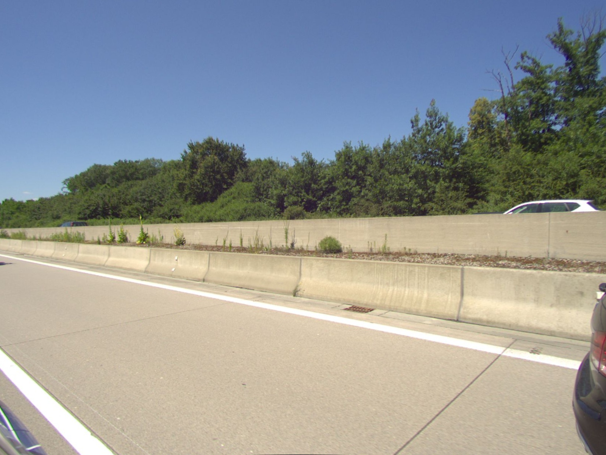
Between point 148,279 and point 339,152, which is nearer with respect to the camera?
point 148,279

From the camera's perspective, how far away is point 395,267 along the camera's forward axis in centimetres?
680

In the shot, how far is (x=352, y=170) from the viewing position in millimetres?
40778

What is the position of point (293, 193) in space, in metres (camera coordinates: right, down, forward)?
(-1.10, -4.00, 45.83)

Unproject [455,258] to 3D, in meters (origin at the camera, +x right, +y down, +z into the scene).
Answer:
(3.24, 0.64, 8.07)

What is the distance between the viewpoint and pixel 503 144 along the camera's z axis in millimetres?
67543

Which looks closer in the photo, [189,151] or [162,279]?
[162,279]

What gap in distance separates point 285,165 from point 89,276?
39.8 m

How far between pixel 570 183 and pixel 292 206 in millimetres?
28630

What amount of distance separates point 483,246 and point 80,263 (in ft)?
53.9

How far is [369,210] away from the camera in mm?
36328

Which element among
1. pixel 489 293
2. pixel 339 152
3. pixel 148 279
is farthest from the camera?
pixel 339 152

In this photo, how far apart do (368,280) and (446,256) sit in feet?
7.39

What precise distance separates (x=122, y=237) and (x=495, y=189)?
96.0 ft

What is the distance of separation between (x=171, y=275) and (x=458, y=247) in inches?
323

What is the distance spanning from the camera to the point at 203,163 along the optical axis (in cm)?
6314

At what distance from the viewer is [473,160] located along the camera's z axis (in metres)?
31.7

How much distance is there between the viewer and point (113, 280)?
1125cm

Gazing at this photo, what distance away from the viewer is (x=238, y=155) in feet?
225

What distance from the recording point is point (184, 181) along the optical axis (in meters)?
63.7

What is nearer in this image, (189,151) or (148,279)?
(148,279)

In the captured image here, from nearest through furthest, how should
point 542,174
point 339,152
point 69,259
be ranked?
point 69,259, point 542,174, point 339,152

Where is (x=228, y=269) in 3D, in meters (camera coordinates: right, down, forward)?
(-1.97, 1.09, 10.04)
